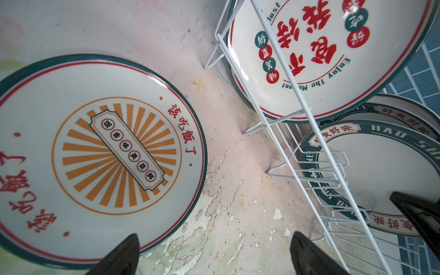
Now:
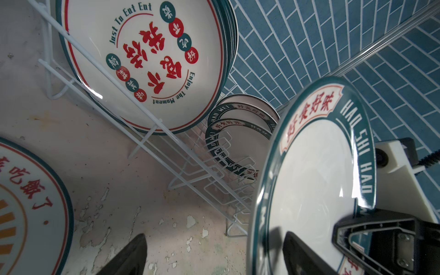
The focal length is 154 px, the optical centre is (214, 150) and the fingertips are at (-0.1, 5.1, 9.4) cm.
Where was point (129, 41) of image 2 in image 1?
[286, 19]
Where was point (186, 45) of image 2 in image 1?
[356, 24]
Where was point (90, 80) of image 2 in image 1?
[236, 55]
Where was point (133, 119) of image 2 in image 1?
[257, 98]
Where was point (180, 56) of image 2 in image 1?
[340, 38]
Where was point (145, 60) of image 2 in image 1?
[295, 39]
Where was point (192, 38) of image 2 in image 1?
[370, 14]
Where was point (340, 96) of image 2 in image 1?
out of view
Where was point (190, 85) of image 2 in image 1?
[336, 73]
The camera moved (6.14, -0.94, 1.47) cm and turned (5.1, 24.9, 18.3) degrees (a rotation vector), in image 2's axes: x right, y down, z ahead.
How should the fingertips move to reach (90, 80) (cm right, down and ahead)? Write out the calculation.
In image 1: (236, 55)
Lens distortion: small
Corrected for the turn = (236, 55) rotated by (-5.1, -24.9, -18.3) degrees = (139, 75)
Disparity in x = 139 - 90 = 49 px
Pixels from centre = 139 - 214 = -75 px
Depth = (focal length * move right - pixels from centre * move ahead) / disparity = (154 * 6.14 - (-75) * 1.47) / 49 = (945.56 - (-110.25)) / 49 = 1055.81 / 49 = 21.5 cm
Right of the camera: about -17.3 cm
Down from the camera: about -9.2 cm
Offset = (right, down, depth) - fingertips = (-17.3, -9.2, 21.5) - (-0.1, 5.1, 9.4) = (-17.2, -14.3, 12.1) cm
Between the fingers? no
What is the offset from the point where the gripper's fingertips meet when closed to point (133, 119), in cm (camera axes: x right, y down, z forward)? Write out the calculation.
In image 1: (257, 98)
Lens distortion: small
Corrected for the turn = (257, 98) rotated by (-5.1, -24.9, -18.3) degrees = (174, 113)
Disparity in x = 174 - 133 = 41 px
Pixels from centre = 174 - 214 = -40 px
Depth = (focal length * move right - pixels from centre * move ahead) / disparity = (154 * 6.14 - (-40) * 1.47) / 41 = (945.56 - (-58.8)) / 41 = 1004.36 / 41 = 24.5 cm
Right of the camera: about -13.0 cm
Down from the camera: about -4.6 cm
Offset = (right, down, depth) - fingertips = (-13.0, -4.6, 24.5) - (-0.1, 5.1, 9.4) = (-12.9, -9.7, 15.1) cm
Between the fingers? no
